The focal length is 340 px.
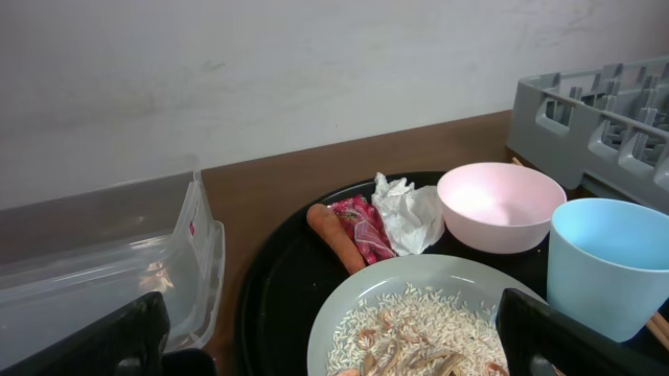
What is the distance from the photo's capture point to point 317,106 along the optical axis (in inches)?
24.03

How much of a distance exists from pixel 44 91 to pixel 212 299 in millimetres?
446

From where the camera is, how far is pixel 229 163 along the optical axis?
2.045 ft

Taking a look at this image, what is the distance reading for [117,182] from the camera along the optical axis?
594 millimetres

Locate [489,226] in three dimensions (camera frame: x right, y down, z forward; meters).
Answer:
(0.142, 0.035, 0.314)

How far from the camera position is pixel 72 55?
0.49m

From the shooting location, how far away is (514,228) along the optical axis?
12.10 inches

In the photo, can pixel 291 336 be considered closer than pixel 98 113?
Yes

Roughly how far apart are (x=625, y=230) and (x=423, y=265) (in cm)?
15.4

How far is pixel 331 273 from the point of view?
1.142ft

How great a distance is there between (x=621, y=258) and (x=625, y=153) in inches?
6.04

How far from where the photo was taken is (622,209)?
248 mm

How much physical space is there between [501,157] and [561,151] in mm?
101

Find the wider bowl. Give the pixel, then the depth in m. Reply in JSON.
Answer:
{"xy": [418, 312], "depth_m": 0.282}

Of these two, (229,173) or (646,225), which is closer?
(646,225)

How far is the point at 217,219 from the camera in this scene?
1.533 feet

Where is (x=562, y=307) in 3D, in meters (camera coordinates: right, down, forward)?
(0.170, 0.089, 0.252)

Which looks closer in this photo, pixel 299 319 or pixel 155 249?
pixel 299 319
